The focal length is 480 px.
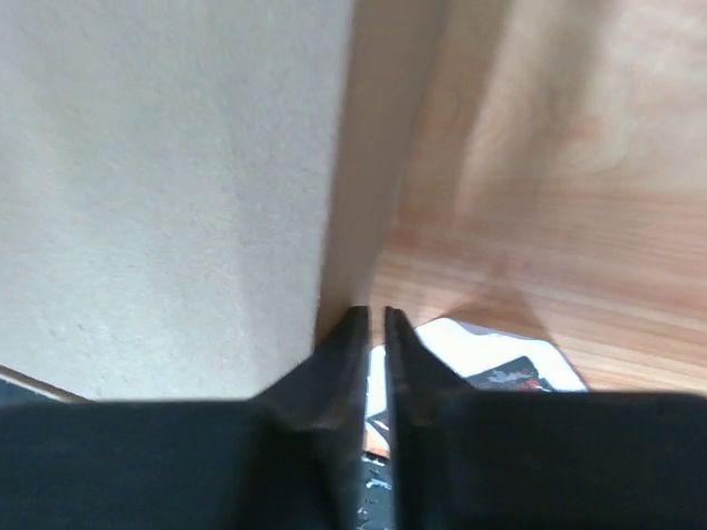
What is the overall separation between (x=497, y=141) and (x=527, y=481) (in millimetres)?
115

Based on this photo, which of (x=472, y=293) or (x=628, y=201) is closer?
(x=628, y=201)

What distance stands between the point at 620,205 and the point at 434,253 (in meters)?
0.057

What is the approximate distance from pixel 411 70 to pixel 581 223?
65 mm

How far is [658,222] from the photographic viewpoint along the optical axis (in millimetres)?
126

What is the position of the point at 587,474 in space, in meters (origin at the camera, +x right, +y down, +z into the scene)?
(0.015, 0.014, 0.030)

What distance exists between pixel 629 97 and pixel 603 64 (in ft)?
0.035

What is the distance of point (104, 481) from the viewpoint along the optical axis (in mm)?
32

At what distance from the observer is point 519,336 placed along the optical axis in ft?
0.531

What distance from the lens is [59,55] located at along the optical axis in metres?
0.162

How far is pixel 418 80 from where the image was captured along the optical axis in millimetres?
128

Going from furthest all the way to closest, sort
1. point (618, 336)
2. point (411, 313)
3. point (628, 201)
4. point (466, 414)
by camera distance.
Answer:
point (411, 313) → point (618, 336) → point (628, 201) → point (466, 414)

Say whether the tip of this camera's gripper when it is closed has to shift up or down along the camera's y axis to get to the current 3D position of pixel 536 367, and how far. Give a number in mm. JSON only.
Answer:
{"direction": "down", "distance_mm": 19}

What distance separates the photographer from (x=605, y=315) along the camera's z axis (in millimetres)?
147

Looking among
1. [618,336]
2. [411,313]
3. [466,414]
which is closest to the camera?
[466,414]

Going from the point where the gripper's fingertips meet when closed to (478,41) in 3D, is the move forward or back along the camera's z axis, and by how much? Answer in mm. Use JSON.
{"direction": "back", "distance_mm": 32}

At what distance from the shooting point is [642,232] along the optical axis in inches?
5.07

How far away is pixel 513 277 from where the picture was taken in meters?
0.151

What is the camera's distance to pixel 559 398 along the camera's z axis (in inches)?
1.33

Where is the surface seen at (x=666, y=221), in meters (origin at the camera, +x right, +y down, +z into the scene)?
(0.086, -0.012, 0.125)

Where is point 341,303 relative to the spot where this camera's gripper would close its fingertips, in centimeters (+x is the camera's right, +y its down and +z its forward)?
(-0.6, -0.4, 1.8)

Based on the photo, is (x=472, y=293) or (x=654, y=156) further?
(x=472, y=293)

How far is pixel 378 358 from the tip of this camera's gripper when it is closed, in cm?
4.7

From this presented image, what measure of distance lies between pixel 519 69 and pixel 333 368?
87mm

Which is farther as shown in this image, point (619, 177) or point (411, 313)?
point (411, 313)

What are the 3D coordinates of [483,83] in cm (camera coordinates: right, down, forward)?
(3.4, -4.8, 12.3)

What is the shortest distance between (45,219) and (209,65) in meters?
0.118
